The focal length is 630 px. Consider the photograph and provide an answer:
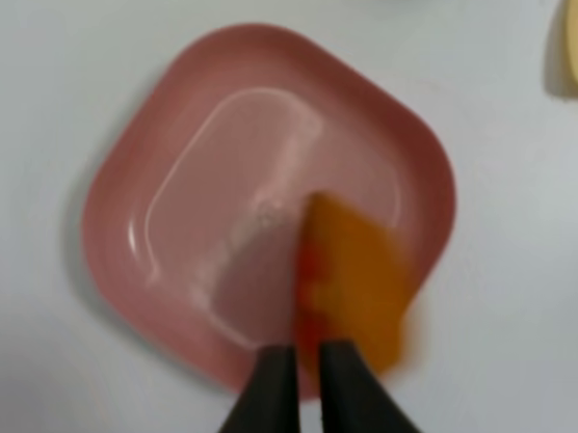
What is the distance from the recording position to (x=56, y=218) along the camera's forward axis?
0.958ft

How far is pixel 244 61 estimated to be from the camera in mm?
285

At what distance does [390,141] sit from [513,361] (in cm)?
10.9

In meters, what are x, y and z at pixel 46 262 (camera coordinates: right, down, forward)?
(-0.111, 0.021, 0.290)

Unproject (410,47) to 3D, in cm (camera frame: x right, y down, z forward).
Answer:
(5.5, -7.7, 28.7)

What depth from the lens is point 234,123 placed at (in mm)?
291

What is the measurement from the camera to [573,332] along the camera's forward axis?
0.904 feet

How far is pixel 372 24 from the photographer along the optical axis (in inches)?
11.28

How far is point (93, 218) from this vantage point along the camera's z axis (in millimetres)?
286

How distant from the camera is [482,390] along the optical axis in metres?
0.277

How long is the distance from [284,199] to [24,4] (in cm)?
15.5

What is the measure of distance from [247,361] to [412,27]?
0.168 meters

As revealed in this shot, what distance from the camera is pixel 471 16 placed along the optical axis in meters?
0.288

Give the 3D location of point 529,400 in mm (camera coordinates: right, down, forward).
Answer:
(103, 79, 276)

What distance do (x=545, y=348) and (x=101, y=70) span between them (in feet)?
0.772

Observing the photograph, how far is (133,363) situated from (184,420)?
1.31 inches

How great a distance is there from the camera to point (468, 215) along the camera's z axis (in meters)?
0.283

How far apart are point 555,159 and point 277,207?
0.125 meters
